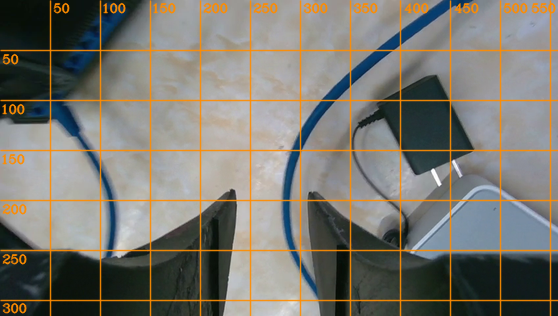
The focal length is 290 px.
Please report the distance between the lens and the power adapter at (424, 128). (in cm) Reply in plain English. Maybe 16.2 centimeters.
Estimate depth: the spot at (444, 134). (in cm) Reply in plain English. The spot at (444, 134) sits about 16.0 centimeters away.
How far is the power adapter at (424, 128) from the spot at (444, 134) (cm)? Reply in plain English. Roughly 1.1 centimeters.
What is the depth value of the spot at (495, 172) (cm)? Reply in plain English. Its depth is about 18.0 centimeters.
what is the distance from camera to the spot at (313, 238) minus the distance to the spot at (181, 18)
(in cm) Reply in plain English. That's about -8.0 centimeters.
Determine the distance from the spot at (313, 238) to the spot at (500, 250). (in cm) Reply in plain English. Close to 12.9 centimeters.
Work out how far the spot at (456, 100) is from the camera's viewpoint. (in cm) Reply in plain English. Maybe 17.6 centimeters.
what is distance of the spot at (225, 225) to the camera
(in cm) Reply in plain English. Roughly 11.8 centimeters.
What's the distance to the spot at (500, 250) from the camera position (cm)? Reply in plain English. Its depth is about 17.1 centimeters.
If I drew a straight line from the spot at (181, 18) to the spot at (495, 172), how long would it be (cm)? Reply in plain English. Close to 24.0 centimeters.
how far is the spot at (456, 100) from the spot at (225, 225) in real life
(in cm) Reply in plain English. About 15.9 centimeters apart.
